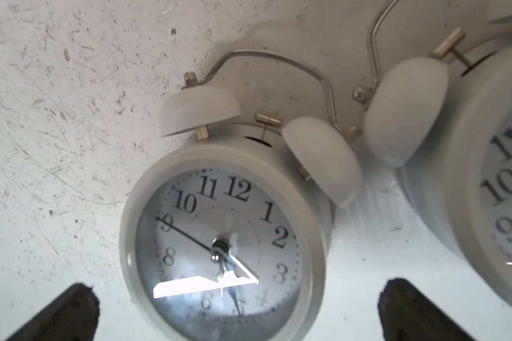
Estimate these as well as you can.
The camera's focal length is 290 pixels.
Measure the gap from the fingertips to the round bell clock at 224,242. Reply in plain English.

Around 0.025 m to the round bell clock at 224,242.

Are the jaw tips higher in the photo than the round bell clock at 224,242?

No.

